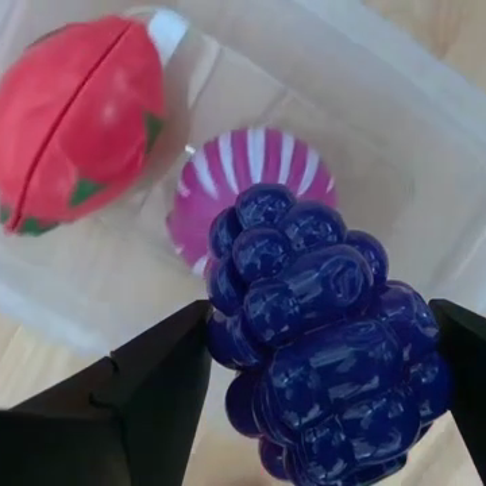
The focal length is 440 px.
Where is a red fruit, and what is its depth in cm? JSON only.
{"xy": [73, 123], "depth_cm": 12.3}
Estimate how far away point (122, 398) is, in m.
0.060
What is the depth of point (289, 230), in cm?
9.4
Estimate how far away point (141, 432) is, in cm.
6.5
